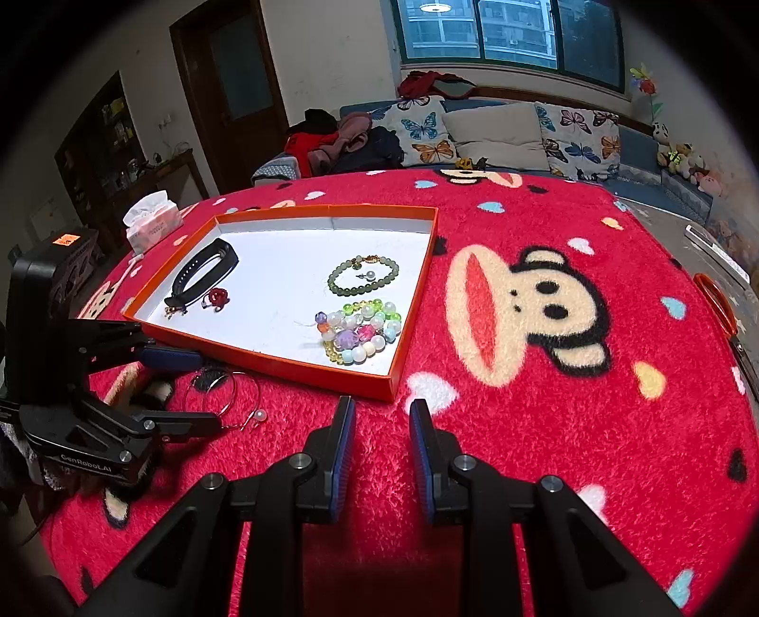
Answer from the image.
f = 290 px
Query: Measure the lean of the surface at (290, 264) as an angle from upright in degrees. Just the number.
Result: 86
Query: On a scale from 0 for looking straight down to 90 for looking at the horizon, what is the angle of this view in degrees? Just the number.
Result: 47
